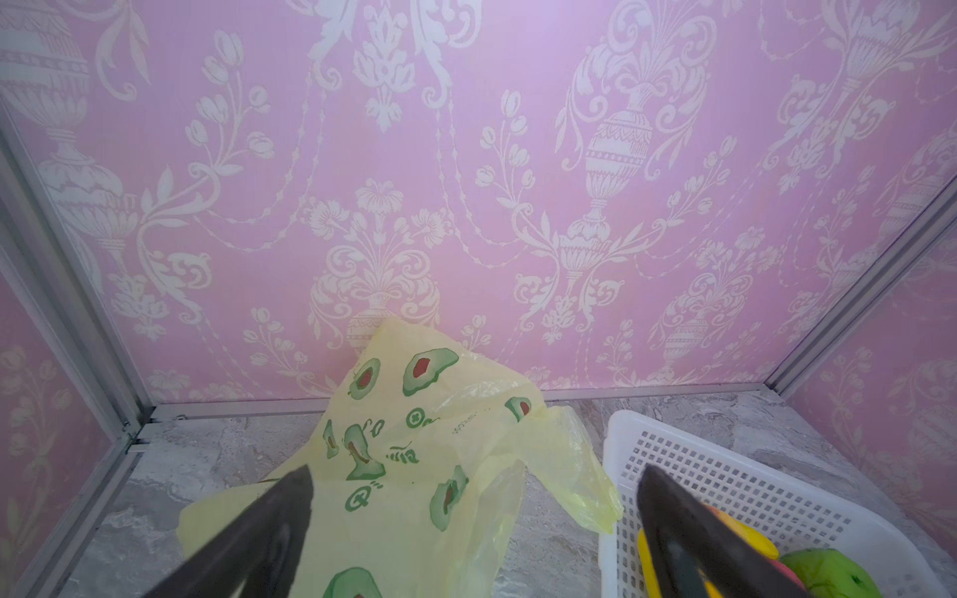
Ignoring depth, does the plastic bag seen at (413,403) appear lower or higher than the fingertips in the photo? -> higher
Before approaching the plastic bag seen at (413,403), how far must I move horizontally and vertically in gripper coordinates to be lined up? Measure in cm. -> left by 4.8, down by 11.6
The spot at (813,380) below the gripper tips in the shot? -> no
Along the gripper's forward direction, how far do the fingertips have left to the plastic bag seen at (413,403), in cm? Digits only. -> 15.3
